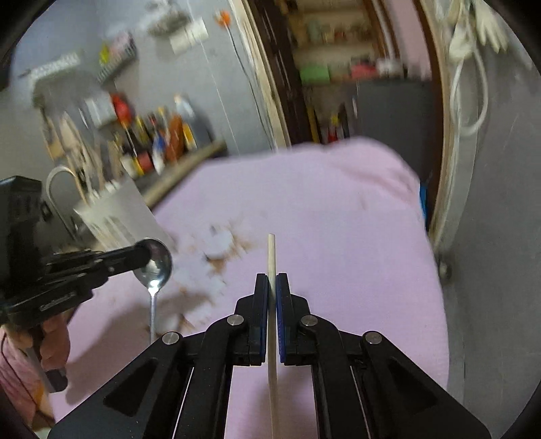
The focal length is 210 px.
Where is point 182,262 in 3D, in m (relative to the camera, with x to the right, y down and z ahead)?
(-0.109, 0.047, 0.245)

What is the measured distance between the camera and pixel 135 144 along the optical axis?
2.295 ft

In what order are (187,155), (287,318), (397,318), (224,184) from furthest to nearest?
1. (187,155)
2. (224,184)
3. (397,318)
4. (287,318)

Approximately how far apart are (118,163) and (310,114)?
1.743 meters

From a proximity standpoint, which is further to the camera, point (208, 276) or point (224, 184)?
point (224, 184)

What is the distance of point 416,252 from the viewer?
0.160 metres

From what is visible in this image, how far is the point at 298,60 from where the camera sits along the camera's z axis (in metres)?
1.437

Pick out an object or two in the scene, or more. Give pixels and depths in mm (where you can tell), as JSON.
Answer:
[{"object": "spoon", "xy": [154, 262], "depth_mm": 173}, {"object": "pink floral cloth", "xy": [338, 220], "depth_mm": 228}, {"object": "wooden chopstick", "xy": [271, 260]}]

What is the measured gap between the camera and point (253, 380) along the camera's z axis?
11.9 cm

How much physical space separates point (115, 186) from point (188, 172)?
427 mm

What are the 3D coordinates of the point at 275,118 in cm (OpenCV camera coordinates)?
(2.5, -39.8, 70.0)

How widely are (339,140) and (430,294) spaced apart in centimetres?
164.7

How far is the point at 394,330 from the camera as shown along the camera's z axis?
11.5cm

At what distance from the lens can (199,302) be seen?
19.3 centimetres

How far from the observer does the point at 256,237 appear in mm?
251

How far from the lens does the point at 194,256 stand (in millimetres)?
248

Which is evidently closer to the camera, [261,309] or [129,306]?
[261,309]

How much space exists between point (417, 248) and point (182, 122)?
2.710ft
